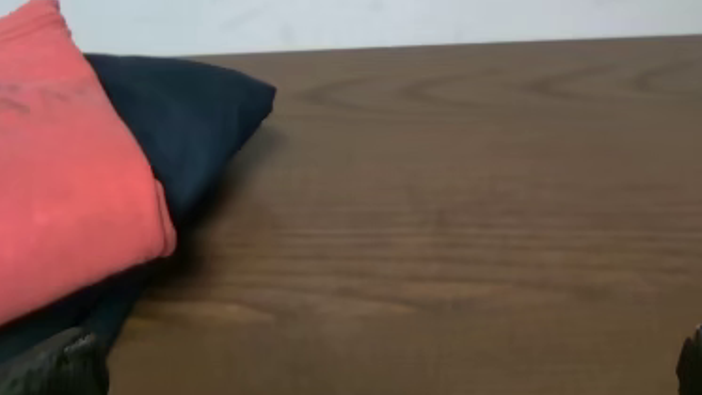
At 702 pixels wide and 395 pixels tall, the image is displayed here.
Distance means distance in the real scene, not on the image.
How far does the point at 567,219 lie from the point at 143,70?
0.278 meters

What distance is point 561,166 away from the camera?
16.91 inches

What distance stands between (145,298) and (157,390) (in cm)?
6.4

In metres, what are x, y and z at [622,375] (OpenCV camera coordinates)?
(0.128, 0.084, 0.288)

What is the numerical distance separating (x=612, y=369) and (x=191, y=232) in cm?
25.3

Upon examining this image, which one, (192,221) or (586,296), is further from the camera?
(192,221)

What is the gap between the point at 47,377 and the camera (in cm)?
8.6

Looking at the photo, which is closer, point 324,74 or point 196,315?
point 196,315

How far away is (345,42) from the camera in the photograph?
0.605 meters

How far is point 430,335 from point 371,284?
47 millimetres

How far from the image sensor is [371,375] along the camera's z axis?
0.298 meters

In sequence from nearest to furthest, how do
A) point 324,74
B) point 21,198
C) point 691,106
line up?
point 21,198
point 691,106
point 324,74

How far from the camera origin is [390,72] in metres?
0.566

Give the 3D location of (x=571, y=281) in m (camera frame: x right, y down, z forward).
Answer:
(0.123, 0.047, 0.339)

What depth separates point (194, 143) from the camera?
1.169 ft

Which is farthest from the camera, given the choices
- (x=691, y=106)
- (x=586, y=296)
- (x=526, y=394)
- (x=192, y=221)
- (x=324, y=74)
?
(x=324, y=74)

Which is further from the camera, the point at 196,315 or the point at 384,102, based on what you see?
the point at 384,102

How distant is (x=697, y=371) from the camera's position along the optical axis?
0.091 m

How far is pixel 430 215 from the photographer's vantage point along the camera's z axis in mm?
392

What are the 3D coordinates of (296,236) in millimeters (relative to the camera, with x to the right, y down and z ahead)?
(-33, 23, 383)

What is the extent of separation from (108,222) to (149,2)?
1.258 feet

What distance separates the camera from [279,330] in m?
0.323

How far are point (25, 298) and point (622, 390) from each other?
0.851ft
